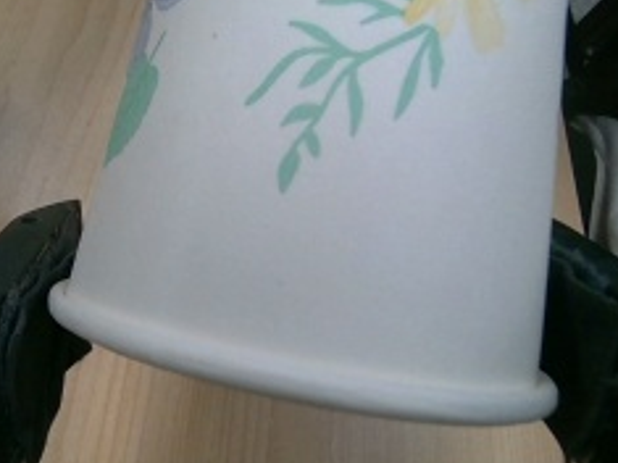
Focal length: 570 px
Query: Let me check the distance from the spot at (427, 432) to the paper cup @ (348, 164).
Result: 6.6 in
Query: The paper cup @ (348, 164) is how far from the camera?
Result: 2.5 in
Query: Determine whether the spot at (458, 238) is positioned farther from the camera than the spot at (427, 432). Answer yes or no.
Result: no
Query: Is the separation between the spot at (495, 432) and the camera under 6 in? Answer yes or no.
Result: no
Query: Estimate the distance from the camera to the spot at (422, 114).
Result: 2.5 in
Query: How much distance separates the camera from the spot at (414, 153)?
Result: 2.5 in
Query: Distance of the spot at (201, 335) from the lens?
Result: 2.4 in
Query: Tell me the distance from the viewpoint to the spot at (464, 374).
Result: 2.5 in
